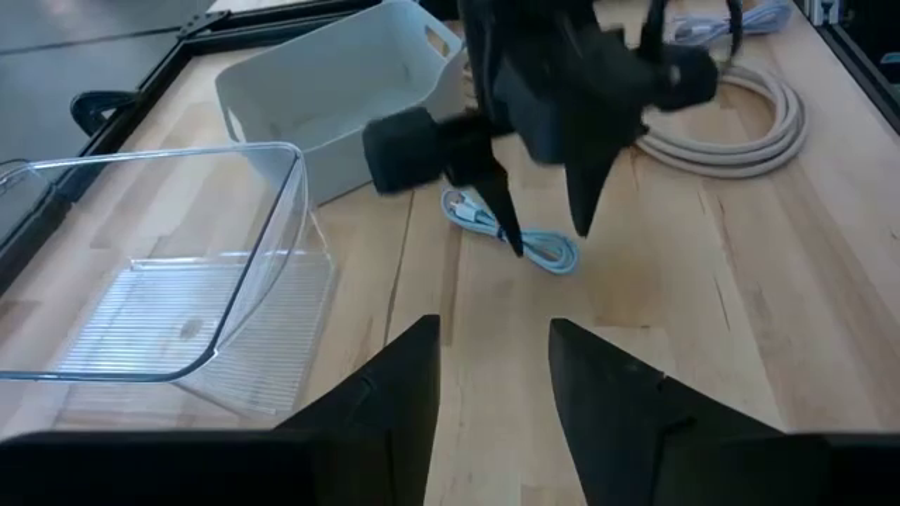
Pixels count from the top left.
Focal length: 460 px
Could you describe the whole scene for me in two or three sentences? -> Black gripper jaws reach in from the bottom edge over a light wooden tabletop, and another dark gripper hangs down from the top. A clear plastic bin and a pale plastic bin sit on the left. A light blue bundled cable lies near the middle, with a thicker off-white coiled cable and another bundled cable toward the upper right.
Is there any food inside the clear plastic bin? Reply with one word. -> No
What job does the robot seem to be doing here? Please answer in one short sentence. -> It seems to be picking up or sorting bundled cables on a table.
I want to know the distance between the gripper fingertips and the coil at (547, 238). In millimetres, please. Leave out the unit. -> 211
